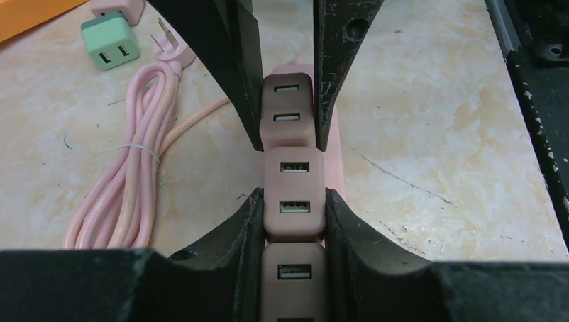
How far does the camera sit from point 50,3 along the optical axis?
1.117 ft

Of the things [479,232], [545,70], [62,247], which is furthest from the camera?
[545,70]

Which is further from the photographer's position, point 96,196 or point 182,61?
point 182,61

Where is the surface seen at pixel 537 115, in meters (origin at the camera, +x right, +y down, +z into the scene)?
(0.188, -0.034, 0.218)

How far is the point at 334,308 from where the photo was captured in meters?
0.109

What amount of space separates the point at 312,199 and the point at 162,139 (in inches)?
6.61

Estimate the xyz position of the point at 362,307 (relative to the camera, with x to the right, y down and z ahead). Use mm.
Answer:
(19, 36, 74)

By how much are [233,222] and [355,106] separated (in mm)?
172

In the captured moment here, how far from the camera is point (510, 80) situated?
0.782 ft

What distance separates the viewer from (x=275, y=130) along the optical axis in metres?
0.139

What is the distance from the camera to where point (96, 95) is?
28.5 cm

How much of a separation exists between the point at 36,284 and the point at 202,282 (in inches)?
0.90

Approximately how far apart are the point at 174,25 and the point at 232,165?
5.49 inches

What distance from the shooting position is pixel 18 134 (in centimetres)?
27.1

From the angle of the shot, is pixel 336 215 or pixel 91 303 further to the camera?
pixel 336 215

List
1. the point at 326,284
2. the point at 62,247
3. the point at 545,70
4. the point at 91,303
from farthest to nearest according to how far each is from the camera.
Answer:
the point at 545,70 > the point at 62,247 > the point at 326,284 > the point at 91,303

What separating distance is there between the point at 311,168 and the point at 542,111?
8.08 inches

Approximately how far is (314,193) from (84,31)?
11.55 inches

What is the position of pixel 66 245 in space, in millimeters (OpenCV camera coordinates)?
(-145, 56, 208)

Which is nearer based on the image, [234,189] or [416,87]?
[234,189]

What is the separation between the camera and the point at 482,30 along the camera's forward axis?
0.884 ft

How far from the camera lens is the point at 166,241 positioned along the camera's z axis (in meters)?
0.207

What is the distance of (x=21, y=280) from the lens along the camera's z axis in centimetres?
3.3
